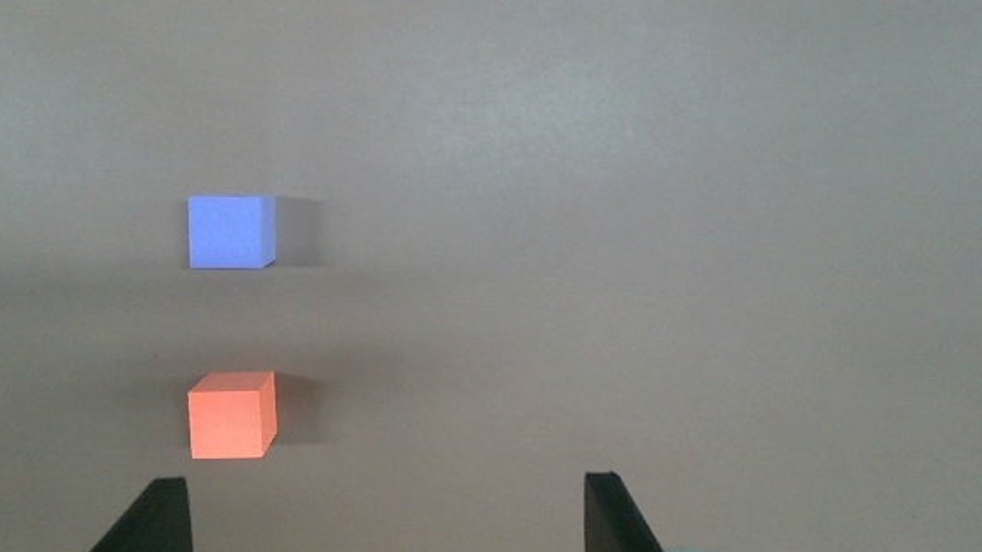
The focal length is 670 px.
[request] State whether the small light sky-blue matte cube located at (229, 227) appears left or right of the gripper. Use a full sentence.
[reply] Measured against the claw, the small light sky-blue matte cube located at (229, 227) lies left.
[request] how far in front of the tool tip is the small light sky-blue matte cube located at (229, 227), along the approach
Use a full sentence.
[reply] The approach depth from the fingertips to the small light sky-blue matte cube located at (229, 227) is about 15.6 in.
